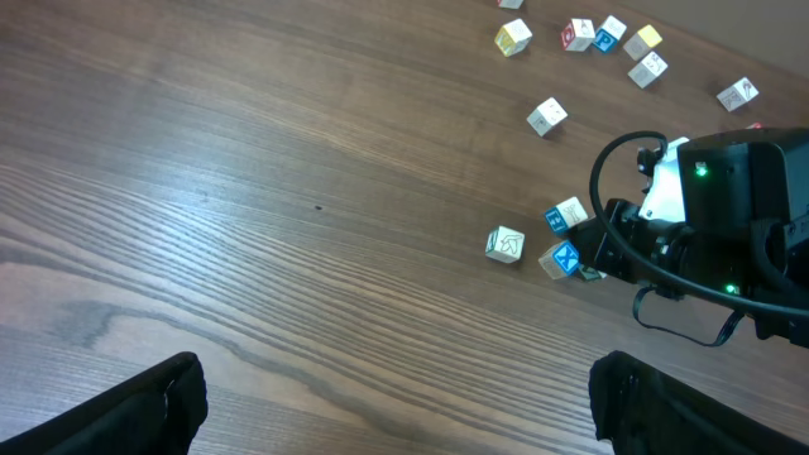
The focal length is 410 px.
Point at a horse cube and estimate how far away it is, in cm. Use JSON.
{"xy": [577, 33], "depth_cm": 54.2}
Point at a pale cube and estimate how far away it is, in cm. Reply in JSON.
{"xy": [549, 114], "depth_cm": 49.8}
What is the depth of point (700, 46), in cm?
62.1
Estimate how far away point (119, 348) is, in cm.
37.4
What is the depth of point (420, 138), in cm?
48.9
